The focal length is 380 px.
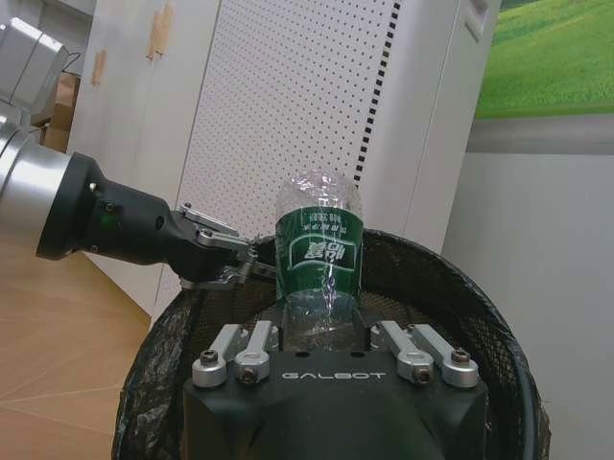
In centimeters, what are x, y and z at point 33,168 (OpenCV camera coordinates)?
(-14.8, -3.5, 20.6)

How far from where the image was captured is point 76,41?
7.836ft

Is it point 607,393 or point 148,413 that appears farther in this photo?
point 607,393

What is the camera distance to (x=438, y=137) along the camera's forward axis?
2.050 ft

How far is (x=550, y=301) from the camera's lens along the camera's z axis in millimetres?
772

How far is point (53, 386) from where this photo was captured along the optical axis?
735 millimetres

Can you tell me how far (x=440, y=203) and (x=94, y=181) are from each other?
0.585 metres

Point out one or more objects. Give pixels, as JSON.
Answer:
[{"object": "bottle", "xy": [319, 251]}]

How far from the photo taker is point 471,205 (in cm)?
91.8

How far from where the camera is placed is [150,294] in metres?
1.021

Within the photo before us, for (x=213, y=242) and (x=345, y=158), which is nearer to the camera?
(x=213, y=242)

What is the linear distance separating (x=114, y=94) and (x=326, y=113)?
1.289 m

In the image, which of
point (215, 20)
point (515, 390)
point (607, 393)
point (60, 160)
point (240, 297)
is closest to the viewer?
point (515, 390)

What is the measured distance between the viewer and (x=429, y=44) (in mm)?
553

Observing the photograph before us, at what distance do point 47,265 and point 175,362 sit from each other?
156.2cm

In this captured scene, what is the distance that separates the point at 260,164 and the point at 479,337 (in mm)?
533

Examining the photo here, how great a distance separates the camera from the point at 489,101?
917 millimetres

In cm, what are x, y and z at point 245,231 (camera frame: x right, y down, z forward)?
(-10.4, -0.1, 69.7)
